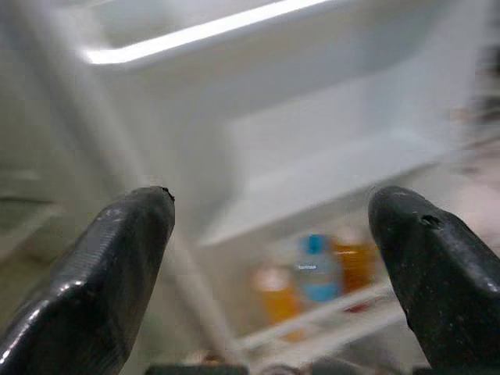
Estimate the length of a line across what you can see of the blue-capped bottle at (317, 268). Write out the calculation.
Physical size ≈ 7.2 cm
Edges: (296, 268), (340, 268)
Size in the image = 340 - 296 = 44 px
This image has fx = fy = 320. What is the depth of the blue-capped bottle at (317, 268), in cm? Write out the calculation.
Distance from the camera = focal length × physical size / size in the image = 320 × 7.2 / 44 = 52.4 cm
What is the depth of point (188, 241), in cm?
35.8
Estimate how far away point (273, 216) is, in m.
0.382
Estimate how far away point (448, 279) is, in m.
0.065
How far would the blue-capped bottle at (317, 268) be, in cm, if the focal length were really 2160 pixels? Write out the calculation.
Distance from the camera = focal length × physical size / size in the image = 2160 × 7.2 / 44 = 353.5 cm
